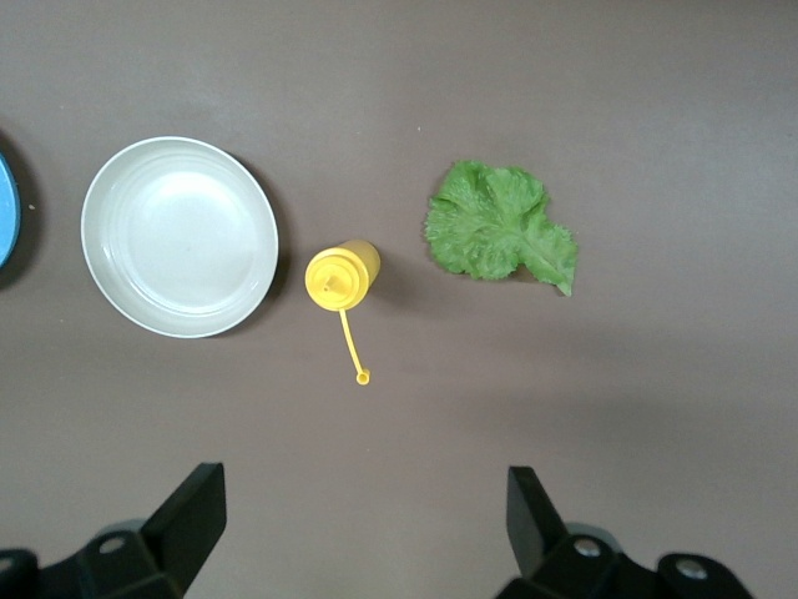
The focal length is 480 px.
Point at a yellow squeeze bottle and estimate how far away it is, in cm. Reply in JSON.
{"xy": [342, 273], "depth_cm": 34.7}
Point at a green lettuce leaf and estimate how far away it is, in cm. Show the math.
Position in the image: (486, 227)
Edge pixels: (429, 210), (571, 237)
Apparent size = sqrt((571 - 429)^2 + (237 - 210)^2) = 145 px
Real size: about 14.3 cm
Depth = focal length * real size / apparent size = 480 * 14.3 / 145 = 47.3 cm
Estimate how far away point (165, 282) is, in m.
0.503
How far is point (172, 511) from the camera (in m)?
0.120
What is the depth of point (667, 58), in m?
0.448
